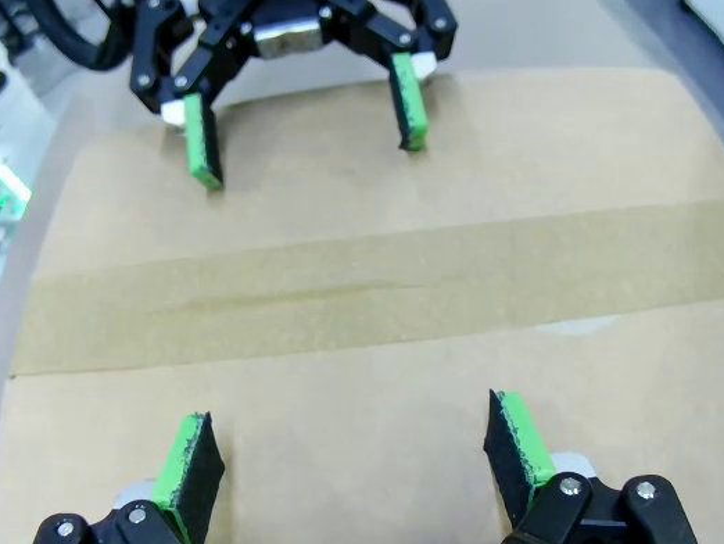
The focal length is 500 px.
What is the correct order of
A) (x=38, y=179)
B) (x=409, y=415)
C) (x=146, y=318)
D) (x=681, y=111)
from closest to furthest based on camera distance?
1. (x=409, y=415)
2. (x=146, y=318)
3. (x=681, y=111)
4. (x=38, y=179)

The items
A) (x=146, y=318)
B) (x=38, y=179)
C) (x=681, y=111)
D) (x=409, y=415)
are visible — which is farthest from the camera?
(x=38, y=179)

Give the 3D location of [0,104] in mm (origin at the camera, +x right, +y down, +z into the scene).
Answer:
(-430, -210, 476)

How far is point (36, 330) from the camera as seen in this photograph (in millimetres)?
187

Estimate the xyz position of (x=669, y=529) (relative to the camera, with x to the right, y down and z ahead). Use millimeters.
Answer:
(61, 49, 77)

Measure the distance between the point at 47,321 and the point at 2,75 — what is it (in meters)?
0.470

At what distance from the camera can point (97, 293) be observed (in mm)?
195

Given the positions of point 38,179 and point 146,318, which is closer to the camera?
point 146,318

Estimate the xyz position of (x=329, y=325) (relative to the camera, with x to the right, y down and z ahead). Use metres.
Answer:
(-0.011, 0.019, 0.176)

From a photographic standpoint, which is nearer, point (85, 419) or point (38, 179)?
point (85, 419)

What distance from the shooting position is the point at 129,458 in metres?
0.154

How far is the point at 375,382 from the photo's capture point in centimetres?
16.2

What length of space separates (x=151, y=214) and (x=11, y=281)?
23.5 cm

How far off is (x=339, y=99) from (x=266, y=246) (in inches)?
3.72

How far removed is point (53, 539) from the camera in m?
0.081

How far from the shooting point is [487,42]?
0.436m

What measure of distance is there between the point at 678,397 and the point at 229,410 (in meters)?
0.153

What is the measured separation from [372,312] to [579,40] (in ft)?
1.341

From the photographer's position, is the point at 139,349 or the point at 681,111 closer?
the point at 139,349

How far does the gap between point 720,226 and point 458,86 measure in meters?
0.142

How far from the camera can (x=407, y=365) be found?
16.4 cm

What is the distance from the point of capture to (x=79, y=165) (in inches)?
9.71

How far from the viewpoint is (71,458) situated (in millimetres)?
154
